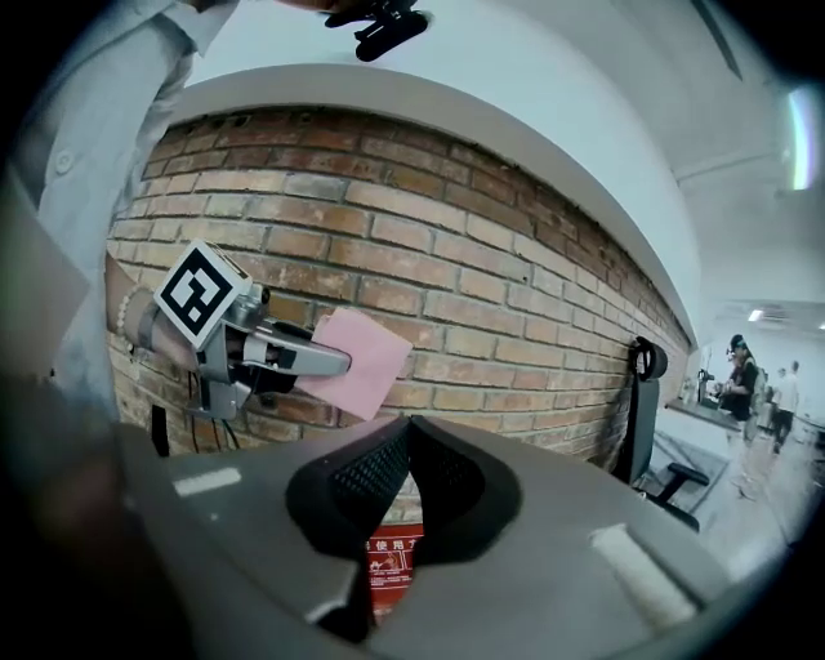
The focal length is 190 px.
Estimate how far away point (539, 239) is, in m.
0.408
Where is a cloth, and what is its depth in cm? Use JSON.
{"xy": [364, 361], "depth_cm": 21.2}
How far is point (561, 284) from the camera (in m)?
0.433
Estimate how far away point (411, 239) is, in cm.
34.5
